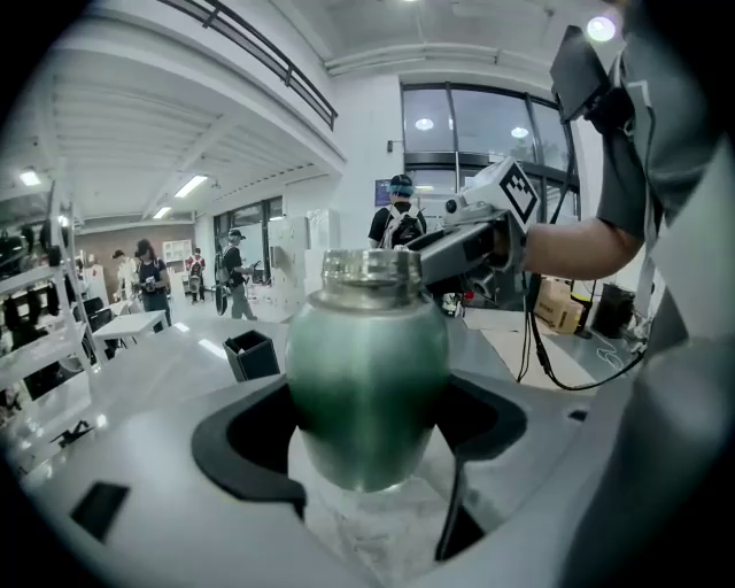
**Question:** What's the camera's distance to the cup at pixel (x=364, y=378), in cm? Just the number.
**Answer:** 8.8

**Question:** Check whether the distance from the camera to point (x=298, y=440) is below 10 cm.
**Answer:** nope

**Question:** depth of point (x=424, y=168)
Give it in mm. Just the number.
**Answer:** 2570

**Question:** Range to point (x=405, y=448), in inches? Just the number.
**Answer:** 3.7

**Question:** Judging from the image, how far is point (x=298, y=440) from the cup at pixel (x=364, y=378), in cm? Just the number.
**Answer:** 28.3

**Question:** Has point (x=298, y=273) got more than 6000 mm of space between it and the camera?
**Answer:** nope

